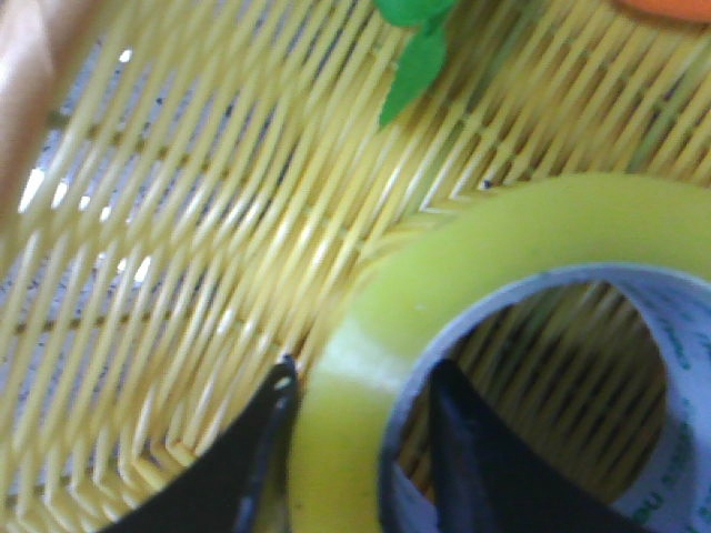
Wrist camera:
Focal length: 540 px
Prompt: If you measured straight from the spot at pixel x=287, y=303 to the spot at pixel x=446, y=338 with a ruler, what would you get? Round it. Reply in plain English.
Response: ~0.06 m

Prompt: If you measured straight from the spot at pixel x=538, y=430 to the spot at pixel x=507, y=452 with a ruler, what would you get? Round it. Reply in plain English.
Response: ~0.08 m

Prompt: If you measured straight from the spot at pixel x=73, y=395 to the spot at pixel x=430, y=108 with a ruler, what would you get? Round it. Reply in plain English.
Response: ~0.11 m

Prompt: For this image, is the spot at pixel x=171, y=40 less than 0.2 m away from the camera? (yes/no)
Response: Yes

